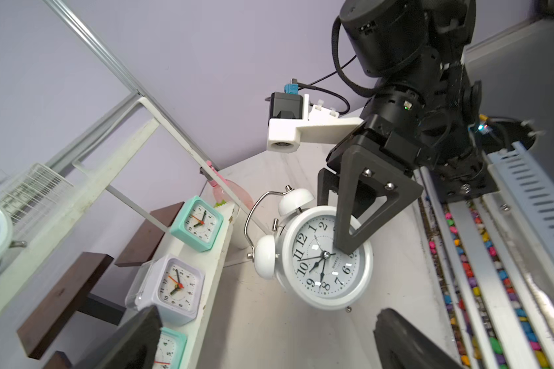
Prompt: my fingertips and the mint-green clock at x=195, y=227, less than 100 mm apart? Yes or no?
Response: no

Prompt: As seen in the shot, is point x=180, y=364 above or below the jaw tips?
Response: below

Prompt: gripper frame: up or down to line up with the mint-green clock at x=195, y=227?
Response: down

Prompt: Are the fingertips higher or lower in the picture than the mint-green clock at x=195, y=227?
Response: lower

